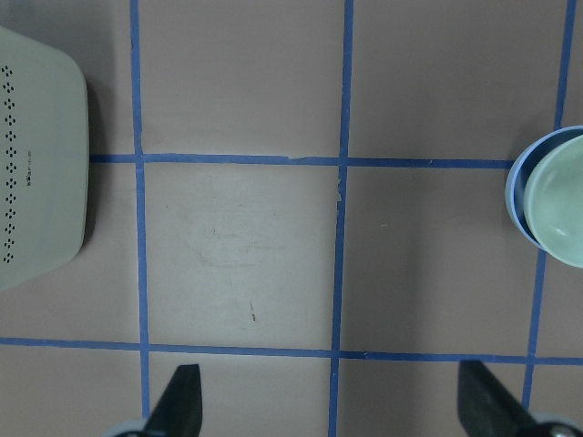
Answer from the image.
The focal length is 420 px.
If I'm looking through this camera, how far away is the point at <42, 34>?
~48.9 centimeters
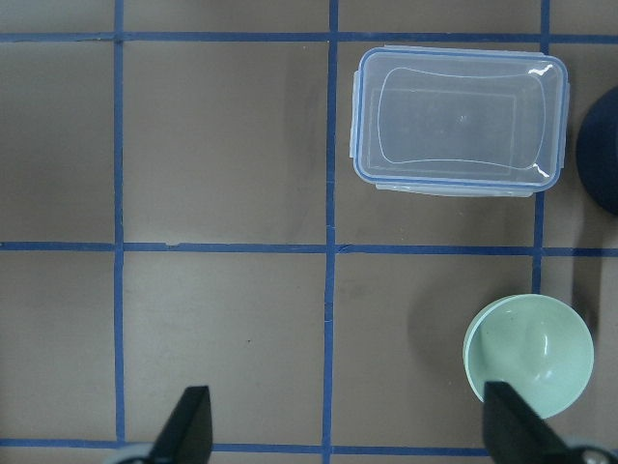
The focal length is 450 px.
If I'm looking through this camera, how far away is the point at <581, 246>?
~51.2 centimeters
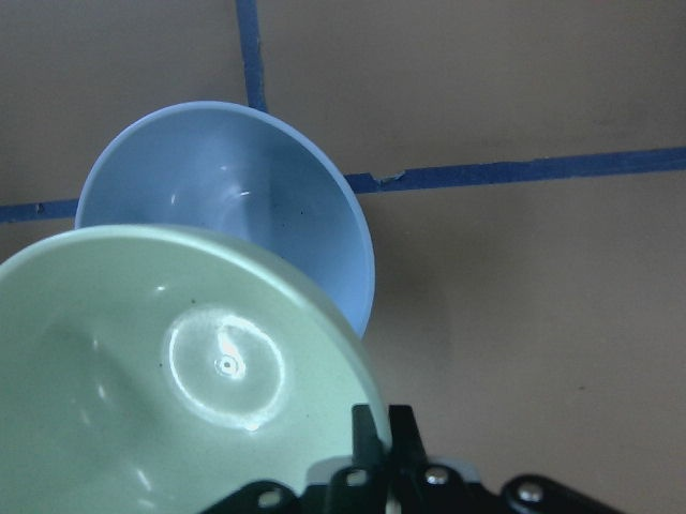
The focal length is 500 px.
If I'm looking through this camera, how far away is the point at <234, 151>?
~23.1 centimeters
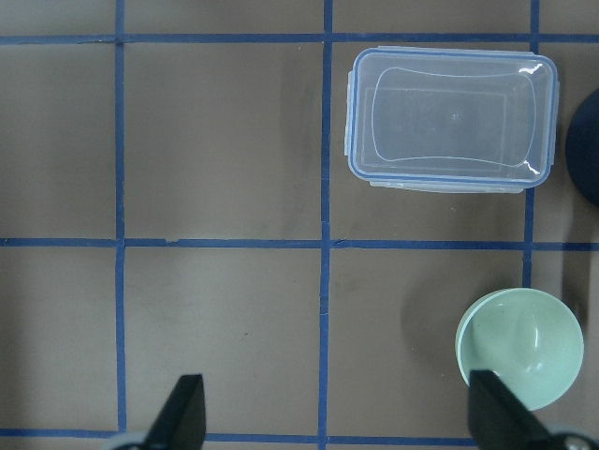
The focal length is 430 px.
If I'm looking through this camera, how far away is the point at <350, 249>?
~51.4 centimeters
